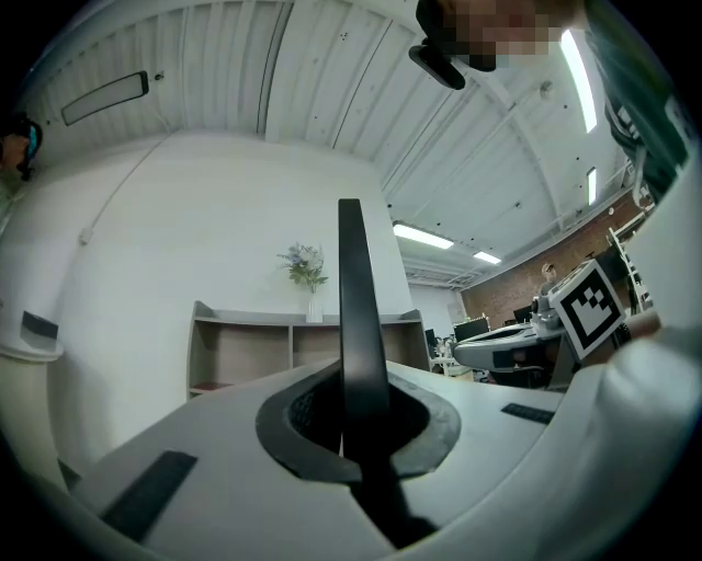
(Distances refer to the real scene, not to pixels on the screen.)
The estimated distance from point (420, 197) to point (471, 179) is 71 cm.
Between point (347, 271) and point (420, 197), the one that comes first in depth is point (347, 271).
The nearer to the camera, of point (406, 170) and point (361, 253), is point (361, 253).
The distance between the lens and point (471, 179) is 164 cm.
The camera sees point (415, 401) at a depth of 6 cm.
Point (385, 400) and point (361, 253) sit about 8 cm from each other.
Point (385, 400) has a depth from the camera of 6 cm.
